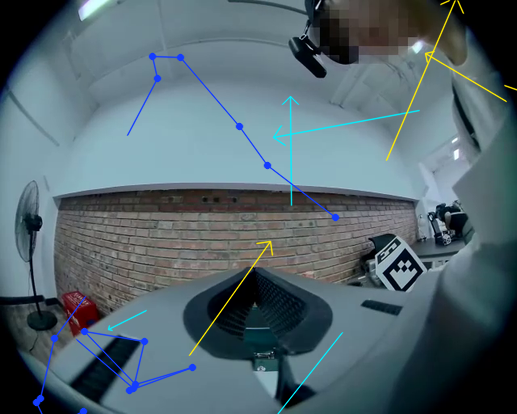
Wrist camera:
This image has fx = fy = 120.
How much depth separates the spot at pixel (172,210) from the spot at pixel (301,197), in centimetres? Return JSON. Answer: {"answer_cm": 18.3}
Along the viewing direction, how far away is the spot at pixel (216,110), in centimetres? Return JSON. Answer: {"answer_cm": 87.4}
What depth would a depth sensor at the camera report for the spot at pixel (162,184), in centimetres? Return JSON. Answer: {"answer_cm": 63.9}
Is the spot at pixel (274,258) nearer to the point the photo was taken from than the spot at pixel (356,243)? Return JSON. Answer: {"answer": true}
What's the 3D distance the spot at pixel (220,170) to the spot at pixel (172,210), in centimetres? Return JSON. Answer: {"answer_cm": 43.3}
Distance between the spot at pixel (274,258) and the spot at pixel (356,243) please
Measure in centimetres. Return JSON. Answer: {"answer_cm": 78.0}
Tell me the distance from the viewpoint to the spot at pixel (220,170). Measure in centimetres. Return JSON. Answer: {"answer_cm": 71.3}
